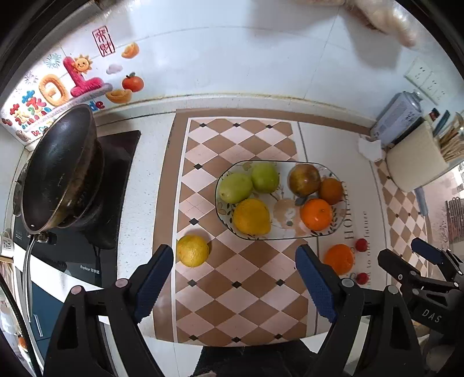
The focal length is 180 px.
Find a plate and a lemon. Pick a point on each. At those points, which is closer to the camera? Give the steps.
Plate: at (287, 225), depth ≈ 33.0 cm
Lemon: at (192, 249), depth ≈ 27.6 cm
Compare the depths: 27.6 < 33.0
Answer: lemon
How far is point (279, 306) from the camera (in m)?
0.289
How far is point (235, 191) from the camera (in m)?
0.299
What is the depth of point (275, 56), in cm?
28.8
